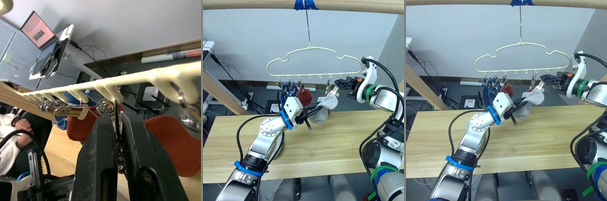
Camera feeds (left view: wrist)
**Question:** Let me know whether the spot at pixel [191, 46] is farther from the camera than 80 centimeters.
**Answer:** Yep.

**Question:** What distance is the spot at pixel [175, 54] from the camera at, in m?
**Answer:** 1.155 meters.

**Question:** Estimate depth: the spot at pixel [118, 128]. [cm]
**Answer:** 9.0 centimeters.

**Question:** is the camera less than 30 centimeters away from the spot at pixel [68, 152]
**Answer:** Nope.

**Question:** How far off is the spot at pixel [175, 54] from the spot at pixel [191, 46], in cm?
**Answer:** 10.7 centimeters.

